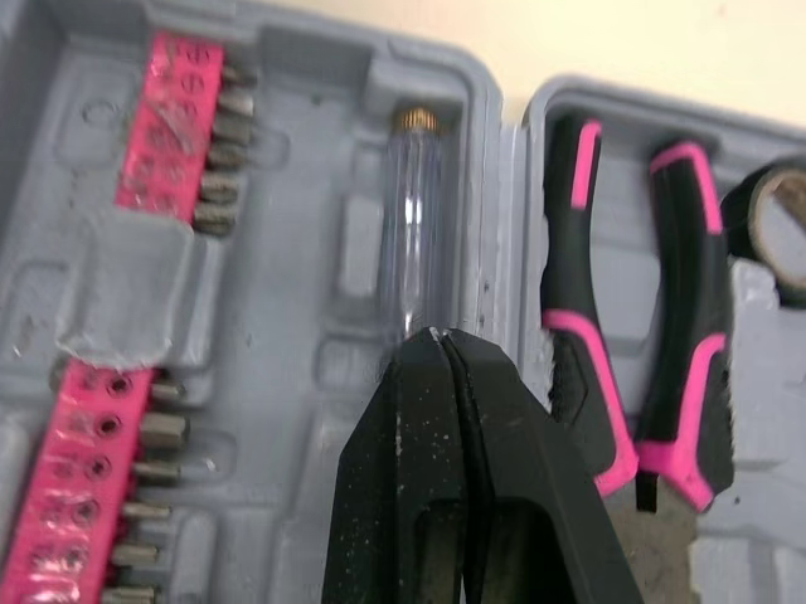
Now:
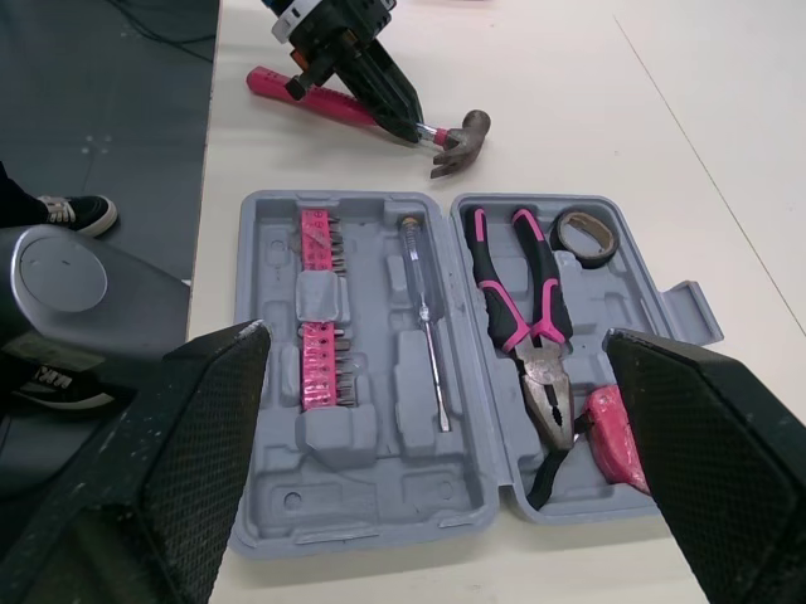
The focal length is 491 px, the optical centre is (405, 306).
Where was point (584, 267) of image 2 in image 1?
[786, 304]
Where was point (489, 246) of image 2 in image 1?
[592, 217]
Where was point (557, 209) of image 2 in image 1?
[762, 157]
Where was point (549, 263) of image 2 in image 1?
[719, 292]
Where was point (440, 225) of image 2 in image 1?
[492, 149]
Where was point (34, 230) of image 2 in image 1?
out of view
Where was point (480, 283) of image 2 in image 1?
[550, 317]
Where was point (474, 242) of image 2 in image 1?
[562, 206]
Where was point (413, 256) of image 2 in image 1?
[412, 210]
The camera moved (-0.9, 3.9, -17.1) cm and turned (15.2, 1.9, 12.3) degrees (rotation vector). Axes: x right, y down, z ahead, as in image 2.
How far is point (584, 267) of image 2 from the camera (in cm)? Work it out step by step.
Match in image 1: (786, 304)
Lens distortion: small
With the camera's turn undone = (786, 304) rotated by (-15.2, -1.9, -12.3) degrees = (770, 354)
Shift in x = 770 - 584 = 186 px
Pixels from centre = 770 - 405 = 365 px
Depth = (focal length × move right - pixels from centre × move ahead) / shift = (491 × (-0.9) - 365 × (-17.1)) / 186 = (-441.9 - (-6241.5)) / 186 = 5799.6 / 186 = 31.2 cm
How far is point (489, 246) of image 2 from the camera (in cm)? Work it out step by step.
Match in image 1: (592, 217)
Lens distortion: small
With the camera's turn undone = (592, 217) rotated by (-15.2, -1.9, -12.3) degrees = (561, 313)
Shift in x = 561 - 489 = 72 px
Pixels from centre = 561 - 405 = 156 px
Depth = (focal length × move right - pixels from centre × move ahead) / shift = (491 × (-0.9) - 156 × (-17.1)) / 72 = (-441.9 - (-2667.6)) / 72 = 2225.7 / 72 = 30.9 cm
